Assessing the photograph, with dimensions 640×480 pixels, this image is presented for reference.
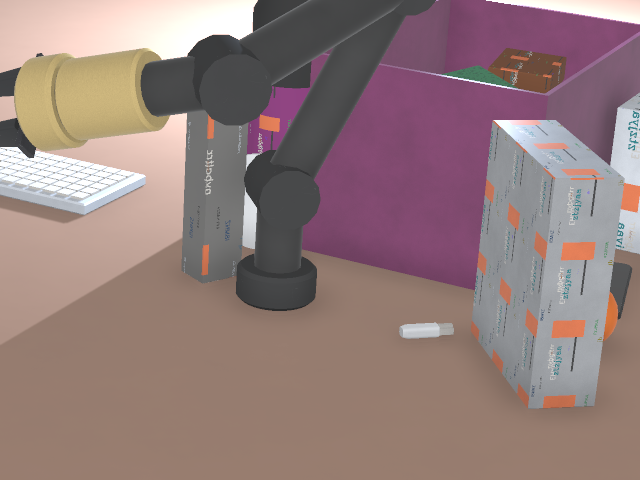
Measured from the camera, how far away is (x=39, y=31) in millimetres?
2636

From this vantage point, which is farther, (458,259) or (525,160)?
(458,259)

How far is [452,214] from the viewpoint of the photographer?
1707 millimetres

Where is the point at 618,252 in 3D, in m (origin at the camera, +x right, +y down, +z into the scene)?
(0.335, 0.014, 1.854)

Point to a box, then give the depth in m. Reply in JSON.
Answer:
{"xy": [213, 198], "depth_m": 1.663}

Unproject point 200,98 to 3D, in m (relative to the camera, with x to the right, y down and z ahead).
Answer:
(-0.098, -0.116, 1.350)

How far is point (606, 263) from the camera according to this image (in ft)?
4.687

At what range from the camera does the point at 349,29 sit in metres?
1.486

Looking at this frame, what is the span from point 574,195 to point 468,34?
683 mm

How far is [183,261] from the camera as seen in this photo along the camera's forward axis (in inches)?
67.42

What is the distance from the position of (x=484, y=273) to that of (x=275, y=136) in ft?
1.239

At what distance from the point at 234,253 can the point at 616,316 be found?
396 mm

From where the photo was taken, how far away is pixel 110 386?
4.775 feet

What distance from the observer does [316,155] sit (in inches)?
63.09

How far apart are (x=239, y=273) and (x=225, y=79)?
0.338m

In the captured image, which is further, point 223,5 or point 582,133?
point 223,5

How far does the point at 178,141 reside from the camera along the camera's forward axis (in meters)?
2.138
